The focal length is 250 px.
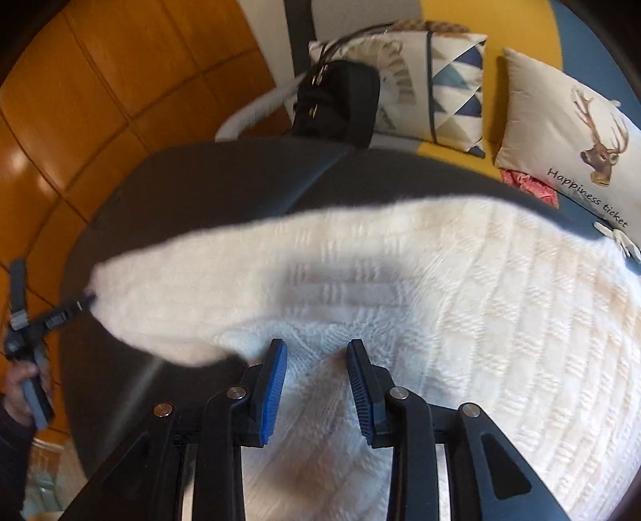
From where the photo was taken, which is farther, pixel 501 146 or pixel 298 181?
pixel 501 146

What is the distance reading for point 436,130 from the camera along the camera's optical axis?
43.5 cm

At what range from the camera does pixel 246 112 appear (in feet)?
1.821

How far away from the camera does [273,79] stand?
1.000 meters

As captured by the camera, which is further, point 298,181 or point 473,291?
point 298,181

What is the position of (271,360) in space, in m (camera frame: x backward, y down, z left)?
(-0.101, 0.035, 0.019)

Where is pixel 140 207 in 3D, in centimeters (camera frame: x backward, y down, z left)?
(-39.3, -14.4, 35.3)

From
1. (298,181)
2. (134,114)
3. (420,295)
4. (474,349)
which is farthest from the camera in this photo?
(134,114)

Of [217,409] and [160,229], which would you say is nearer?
[217,409]

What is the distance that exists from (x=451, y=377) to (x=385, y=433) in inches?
2.53

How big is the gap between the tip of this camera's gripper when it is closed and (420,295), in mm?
67

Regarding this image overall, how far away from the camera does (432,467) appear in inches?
1.75

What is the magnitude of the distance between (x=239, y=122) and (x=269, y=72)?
81.1 centimetres

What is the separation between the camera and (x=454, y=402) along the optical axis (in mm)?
102

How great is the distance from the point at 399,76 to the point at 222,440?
24.45 inches

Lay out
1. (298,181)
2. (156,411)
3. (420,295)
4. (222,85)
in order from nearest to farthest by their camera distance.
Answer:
1. (156,411)
2. (420,295)
3. (298,181)
4. (222,85)

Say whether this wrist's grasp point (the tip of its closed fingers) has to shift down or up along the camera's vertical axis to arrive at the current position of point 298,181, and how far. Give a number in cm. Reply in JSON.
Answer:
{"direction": "up", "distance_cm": 13.6}

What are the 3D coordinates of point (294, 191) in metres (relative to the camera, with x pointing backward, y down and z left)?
(-0.231, -0.085, 0.020)

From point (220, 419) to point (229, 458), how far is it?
0.056ft

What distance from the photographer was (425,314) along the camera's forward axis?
12.9 cm

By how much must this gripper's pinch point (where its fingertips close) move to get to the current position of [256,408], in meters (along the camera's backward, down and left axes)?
(0.056, 0.007, 0.021)

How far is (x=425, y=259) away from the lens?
0.146 m

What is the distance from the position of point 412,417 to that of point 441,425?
1.4cm

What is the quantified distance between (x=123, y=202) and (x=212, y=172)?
1.186 feet

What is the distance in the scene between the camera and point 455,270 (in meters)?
0.135

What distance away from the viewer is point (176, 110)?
74.6 centimetres

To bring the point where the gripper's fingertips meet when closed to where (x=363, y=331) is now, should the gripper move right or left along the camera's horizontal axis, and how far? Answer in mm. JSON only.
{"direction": "right", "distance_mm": 27}
